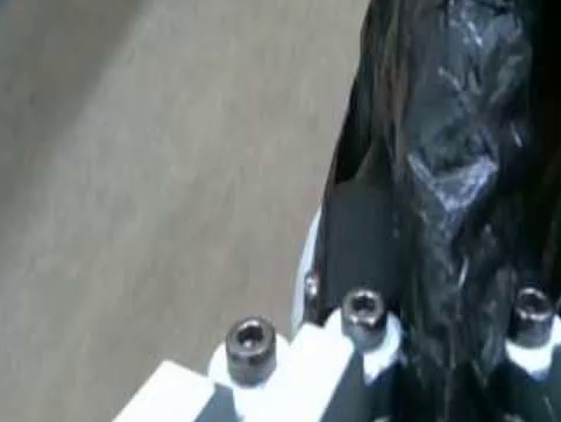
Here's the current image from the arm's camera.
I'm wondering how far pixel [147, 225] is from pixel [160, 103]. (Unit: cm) Around 10.7 centimetres, point to point.
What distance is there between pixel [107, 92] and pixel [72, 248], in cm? About 13.5 centimetres.
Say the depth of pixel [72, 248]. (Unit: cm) Maybe 52.3 centimetres.
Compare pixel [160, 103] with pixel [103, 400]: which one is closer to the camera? Pixel [103, 400].
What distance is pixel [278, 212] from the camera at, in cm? Around 53.6 centimetres.
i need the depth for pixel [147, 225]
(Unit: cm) 53.3 centimetres or so.
